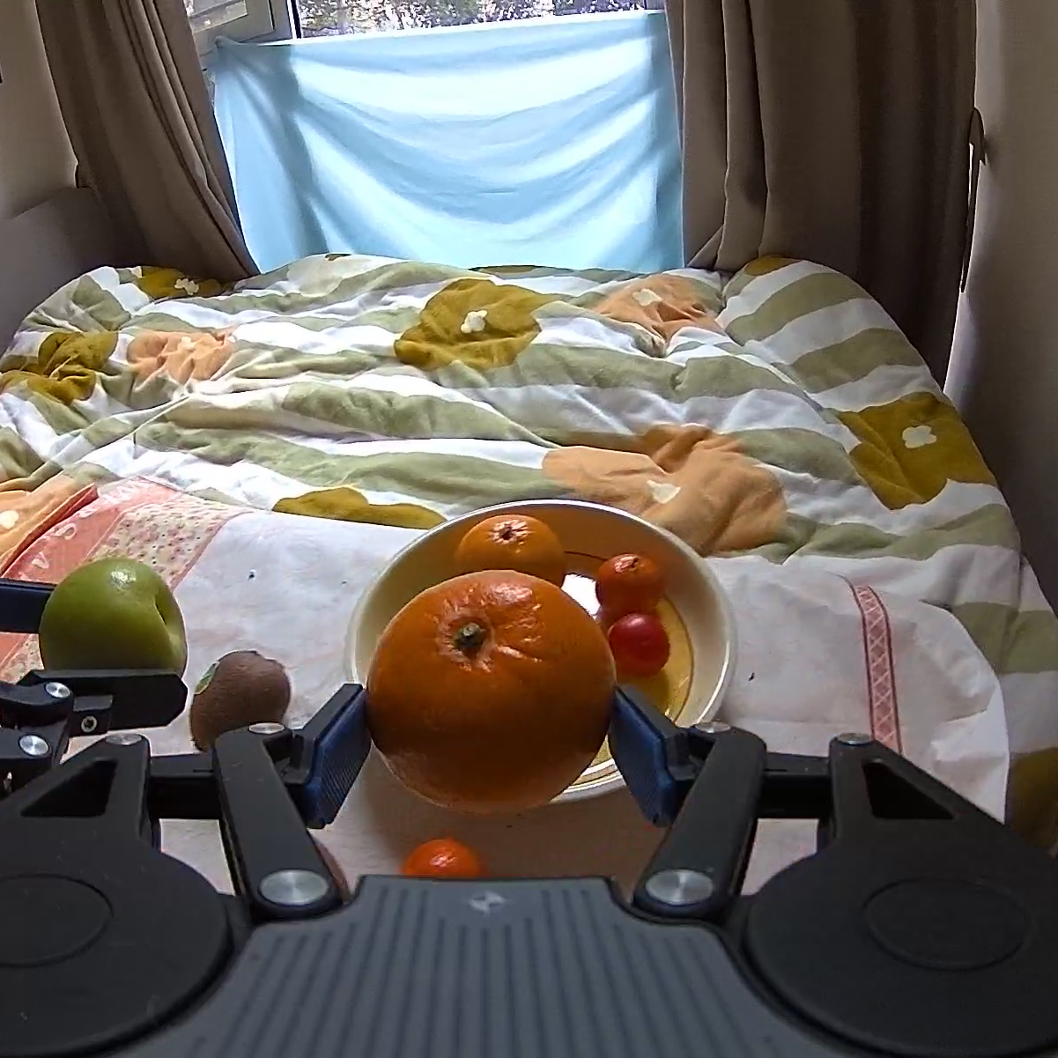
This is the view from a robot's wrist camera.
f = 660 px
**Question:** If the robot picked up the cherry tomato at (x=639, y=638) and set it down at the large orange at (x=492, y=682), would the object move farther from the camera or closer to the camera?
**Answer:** Closer.

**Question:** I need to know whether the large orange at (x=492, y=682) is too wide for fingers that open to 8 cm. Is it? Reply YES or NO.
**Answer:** NO.

